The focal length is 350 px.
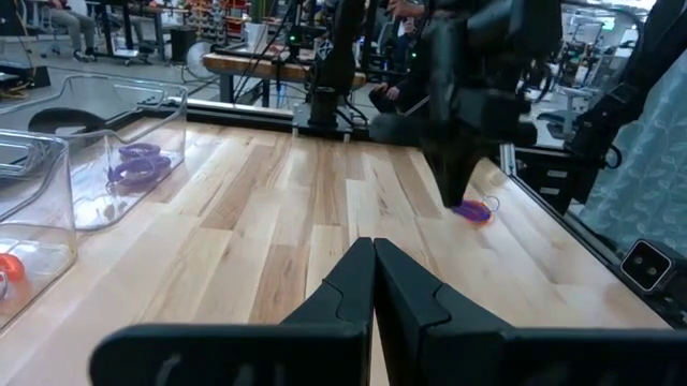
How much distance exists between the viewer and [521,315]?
0.320 m

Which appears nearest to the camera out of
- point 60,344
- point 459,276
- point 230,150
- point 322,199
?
point 60,344

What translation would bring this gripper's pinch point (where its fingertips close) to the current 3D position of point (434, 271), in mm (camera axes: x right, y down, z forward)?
(82, 60, 256)

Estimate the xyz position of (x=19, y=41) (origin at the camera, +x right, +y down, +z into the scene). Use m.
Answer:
(-3.444, -1.638, 3.638)

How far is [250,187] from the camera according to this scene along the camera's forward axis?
0.488 metres

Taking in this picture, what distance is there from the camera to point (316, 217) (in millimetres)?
436

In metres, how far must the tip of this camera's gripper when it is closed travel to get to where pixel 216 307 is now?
0.223

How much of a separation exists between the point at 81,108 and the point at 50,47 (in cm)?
450.8

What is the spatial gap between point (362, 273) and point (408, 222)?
0.384 m

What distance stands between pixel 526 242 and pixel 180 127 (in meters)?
0.511

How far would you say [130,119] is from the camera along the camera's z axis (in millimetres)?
659

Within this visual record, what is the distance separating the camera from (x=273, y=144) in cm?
65.1

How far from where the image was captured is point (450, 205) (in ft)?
1.359

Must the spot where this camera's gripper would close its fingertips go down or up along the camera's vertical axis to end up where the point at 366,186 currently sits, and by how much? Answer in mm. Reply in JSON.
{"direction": "up", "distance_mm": 35}

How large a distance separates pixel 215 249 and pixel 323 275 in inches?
4.54

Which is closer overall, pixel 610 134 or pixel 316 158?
pixel 316 158

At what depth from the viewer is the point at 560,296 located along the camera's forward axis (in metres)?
0.353

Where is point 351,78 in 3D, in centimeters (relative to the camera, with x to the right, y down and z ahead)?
(1.0, -23.0, 67.9)

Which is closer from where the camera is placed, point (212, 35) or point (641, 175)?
point (641, 175)

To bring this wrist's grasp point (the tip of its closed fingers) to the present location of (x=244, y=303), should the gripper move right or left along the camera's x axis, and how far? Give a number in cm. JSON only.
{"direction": "left", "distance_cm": 9.6}

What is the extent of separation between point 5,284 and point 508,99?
0.455 m

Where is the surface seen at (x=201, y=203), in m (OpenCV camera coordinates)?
(-0.181, 0.008, 0.432)

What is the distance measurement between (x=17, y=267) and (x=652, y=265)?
60.4cm

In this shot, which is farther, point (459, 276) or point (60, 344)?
point (459, 276)

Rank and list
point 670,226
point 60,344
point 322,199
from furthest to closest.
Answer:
1. point 670,226
2. point 322,199
3. point 60,344

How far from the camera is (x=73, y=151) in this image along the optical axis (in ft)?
1.007

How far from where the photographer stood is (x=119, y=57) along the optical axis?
385.4 cm
